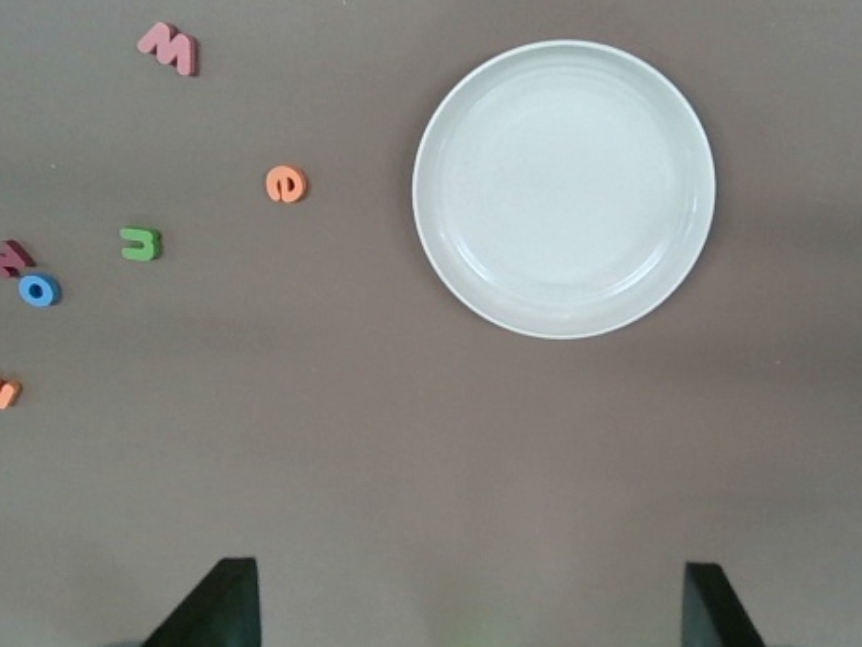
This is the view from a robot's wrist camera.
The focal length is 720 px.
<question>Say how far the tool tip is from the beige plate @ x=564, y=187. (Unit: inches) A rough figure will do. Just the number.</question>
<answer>14</answer>
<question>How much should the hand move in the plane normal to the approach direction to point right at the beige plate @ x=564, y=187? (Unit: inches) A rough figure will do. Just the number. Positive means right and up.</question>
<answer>(2, 4)</answer>
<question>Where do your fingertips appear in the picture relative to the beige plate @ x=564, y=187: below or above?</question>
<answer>below</answer>
